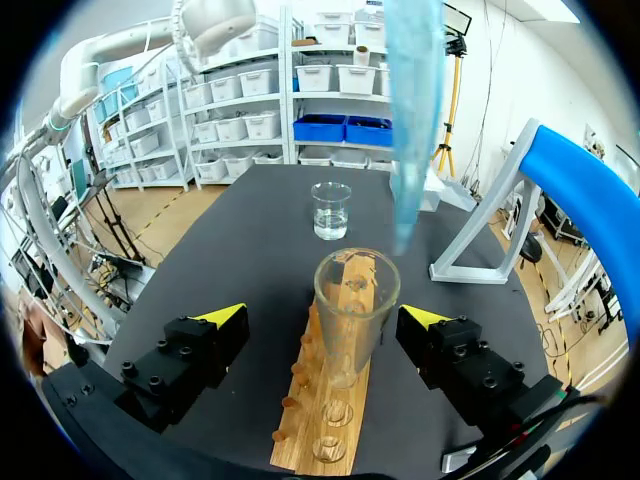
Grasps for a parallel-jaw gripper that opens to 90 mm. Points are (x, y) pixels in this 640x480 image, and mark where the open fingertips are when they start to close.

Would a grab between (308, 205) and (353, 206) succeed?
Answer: Yes

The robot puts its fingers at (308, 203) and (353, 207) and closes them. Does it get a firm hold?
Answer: Yes

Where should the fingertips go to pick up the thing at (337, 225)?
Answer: [[306, 205], [355, 206]]

